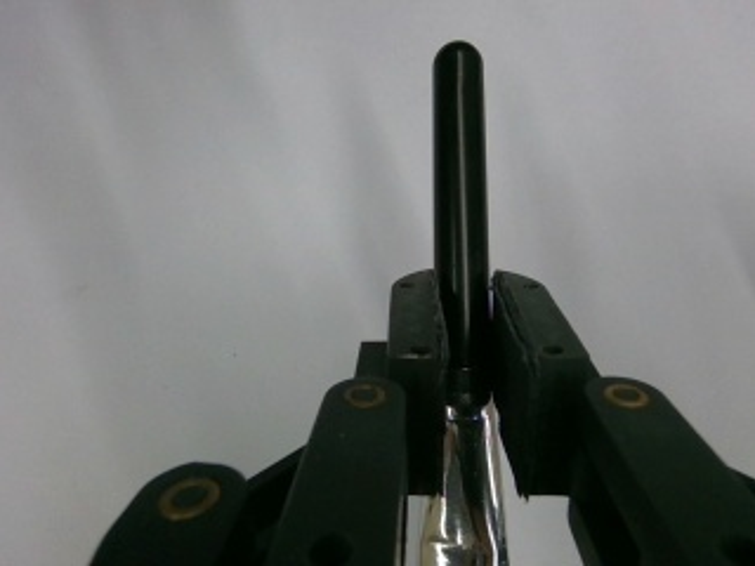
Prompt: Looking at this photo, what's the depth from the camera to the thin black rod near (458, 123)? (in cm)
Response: 9.2 centimetres

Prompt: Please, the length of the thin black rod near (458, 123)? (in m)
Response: 0.065 metres

